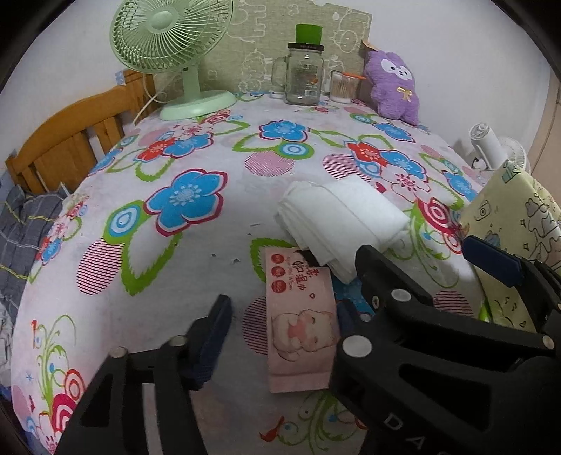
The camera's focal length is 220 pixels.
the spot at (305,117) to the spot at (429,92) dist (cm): 50.1
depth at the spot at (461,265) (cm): 14.8
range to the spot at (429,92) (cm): 42.4
